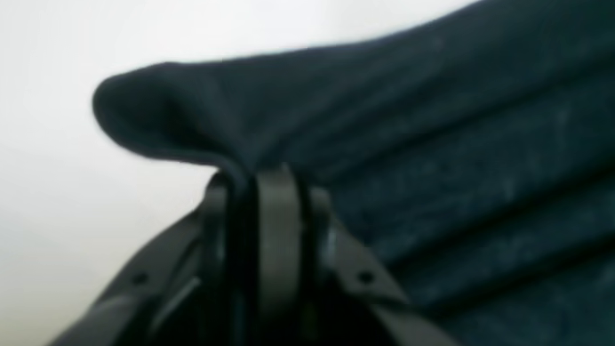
what is distance of pixel (158, 38) to the camera
Tell me briefly.

46.3 centimetres.

How much distance separates the camera from pixel (35, 95)? Tell me briefly.

It's 49.0 centimetres away.

Which of pixel (107, 3) and pixel (2, 144) is at the front, depth-wise? Tell me briefly.

I'd say pixel (107, 3).

I'd like the distance from the camera to pixel (23, 194). Tell me briefly.

It's 55.5 centimetres away.

If you measured from the camera, would pixel (21, 117) or pixel (29, 233) be closer? Tell me briefly.

Looks like pixel (21, 117).

